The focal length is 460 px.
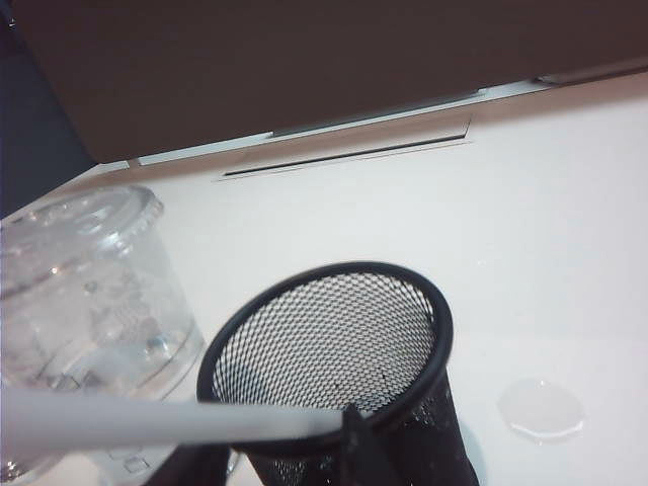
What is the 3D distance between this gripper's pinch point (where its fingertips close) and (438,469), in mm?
92

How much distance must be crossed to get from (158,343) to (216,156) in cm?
69.9

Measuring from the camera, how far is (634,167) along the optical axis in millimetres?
388

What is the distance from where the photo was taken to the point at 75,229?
0.587 ft

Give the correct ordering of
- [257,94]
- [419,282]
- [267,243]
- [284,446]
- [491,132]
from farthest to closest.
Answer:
[257,94] → [491,132] → [267,243] → [419,282] → [284,446]

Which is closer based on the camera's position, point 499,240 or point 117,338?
point 117,338

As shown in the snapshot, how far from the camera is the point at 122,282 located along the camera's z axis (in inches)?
6.83

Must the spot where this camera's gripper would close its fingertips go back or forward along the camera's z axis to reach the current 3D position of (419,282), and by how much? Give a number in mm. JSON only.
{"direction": "forward", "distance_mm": 74}

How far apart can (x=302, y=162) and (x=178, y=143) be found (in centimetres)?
34.3

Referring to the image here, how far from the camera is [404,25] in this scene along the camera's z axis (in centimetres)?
63.5

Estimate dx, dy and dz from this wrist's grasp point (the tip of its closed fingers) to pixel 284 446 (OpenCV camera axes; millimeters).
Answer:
(-4, 19, 32)

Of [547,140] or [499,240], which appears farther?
[547,140]

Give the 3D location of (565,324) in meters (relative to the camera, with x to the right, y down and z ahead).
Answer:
(0.134, 0.047, 0.263)

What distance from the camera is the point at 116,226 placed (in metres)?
0.170

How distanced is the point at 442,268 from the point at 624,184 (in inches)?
6.62

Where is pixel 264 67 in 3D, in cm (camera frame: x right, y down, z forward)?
(-10.4, -27.9, 73.8)

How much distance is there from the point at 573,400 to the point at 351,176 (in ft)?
1.263

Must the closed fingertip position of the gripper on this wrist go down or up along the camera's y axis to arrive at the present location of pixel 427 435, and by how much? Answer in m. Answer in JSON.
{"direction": "down", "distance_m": 0.025}

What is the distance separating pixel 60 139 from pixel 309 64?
2953 mm

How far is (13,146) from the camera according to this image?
280.9cm

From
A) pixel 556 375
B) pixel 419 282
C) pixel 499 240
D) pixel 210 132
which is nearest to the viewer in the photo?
pixel 419 282

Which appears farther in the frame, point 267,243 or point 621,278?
point 267,243

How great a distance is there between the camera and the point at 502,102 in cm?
63.5

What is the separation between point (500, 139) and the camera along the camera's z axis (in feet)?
1.722

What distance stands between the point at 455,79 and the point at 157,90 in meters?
0.519

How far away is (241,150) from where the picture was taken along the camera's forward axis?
0.831 m

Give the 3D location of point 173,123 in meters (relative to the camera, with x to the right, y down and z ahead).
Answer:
(-0.292, -0.221, 0.863)
